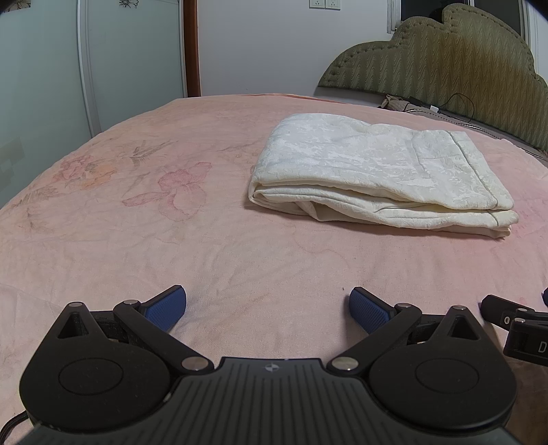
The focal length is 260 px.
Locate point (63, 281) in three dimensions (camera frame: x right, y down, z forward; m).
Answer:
(-0.171, 0.042, 0.159)

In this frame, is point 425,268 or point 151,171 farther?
point 151,171

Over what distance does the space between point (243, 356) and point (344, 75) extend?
1.492 m

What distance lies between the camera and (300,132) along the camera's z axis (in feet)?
0.946

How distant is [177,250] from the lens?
18.8 centimetres

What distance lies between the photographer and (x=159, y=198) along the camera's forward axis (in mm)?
234

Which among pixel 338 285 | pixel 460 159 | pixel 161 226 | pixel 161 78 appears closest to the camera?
pixel 338 285

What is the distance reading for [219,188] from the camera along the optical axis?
0.814 ft

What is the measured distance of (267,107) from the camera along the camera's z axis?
0.515 meters

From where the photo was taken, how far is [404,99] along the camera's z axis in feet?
3.876

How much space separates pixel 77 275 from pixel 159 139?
259mm

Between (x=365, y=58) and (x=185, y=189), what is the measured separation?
1.406m

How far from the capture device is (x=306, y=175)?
215 mm

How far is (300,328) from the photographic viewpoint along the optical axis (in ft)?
0.473

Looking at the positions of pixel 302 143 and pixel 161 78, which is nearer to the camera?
pixel 302 143

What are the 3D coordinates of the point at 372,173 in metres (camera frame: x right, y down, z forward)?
(0.094, -0.053, 0.219)

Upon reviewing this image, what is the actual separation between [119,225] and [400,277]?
24.2 cm

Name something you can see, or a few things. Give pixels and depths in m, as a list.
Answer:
- pink bedspread (171, 240): 0.196 m
